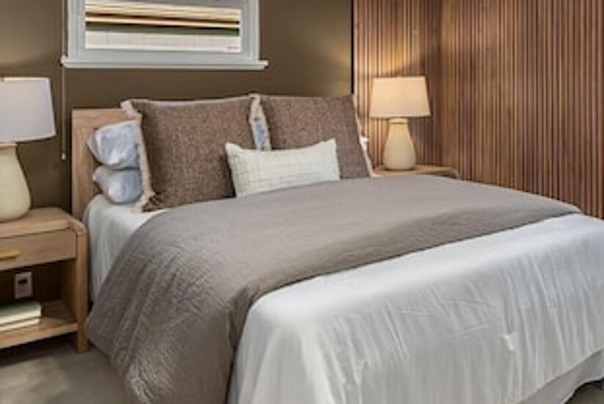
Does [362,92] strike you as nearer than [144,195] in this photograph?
No

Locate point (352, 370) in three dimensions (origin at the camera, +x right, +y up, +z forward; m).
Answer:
(0.14, -0.43, 1.68)

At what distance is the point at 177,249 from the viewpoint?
222 cm

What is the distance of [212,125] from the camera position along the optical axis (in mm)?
3164

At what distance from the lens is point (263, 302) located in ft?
5.79

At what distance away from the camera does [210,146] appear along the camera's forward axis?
3.10 metres

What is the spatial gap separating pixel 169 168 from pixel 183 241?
0.82m

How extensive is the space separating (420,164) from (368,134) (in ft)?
1.71

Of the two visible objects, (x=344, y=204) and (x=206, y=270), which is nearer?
(x=206, y=270)

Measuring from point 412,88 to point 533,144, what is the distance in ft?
2.86

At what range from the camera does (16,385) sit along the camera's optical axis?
2.89 meters

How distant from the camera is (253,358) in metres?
1.71

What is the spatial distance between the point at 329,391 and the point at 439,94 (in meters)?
3.49

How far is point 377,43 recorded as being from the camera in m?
4.37

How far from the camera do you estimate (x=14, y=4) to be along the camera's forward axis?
10.8 ft

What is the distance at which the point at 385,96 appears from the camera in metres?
4.10

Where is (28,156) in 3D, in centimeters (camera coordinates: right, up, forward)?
(-132, 24, 342)

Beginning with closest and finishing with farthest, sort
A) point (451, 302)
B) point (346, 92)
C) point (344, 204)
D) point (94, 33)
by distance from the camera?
point (451, 302), point (344, 204), point (94, 33), point (346, 92)

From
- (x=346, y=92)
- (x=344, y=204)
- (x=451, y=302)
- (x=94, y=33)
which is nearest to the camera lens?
(x=451, y=302)

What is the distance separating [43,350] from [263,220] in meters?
1.47

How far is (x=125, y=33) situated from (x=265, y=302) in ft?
7.67

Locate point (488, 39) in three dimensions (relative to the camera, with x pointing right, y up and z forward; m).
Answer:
(1.29, 1.12, 4.25)

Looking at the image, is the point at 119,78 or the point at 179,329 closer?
the point at 179,329
